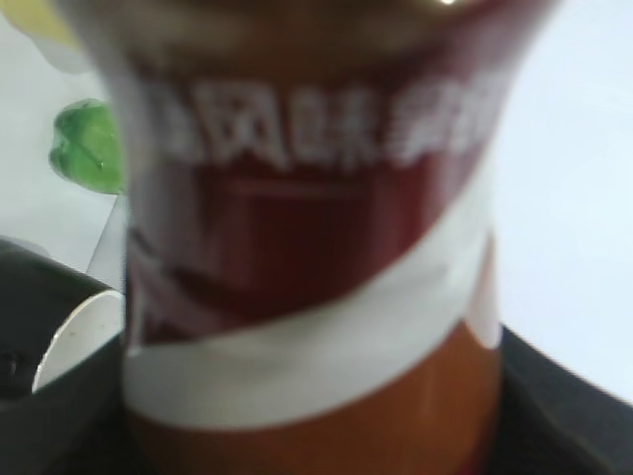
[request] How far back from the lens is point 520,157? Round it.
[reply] 47 cm.
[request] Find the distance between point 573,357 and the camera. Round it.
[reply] About 49 cm.
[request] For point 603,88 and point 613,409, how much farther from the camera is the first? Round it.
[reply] Looks like 39 cm.
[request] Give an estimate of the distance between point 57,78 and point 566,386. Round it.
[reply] They're about 41 cm apart.
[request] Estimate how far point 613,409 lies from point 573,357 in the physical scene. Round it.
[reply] I get 49 cm.
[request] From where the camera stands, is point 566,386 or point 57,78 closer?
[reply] Point 566,386, I think.
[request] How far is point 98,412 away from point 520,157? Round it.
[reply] I get 47 cm.
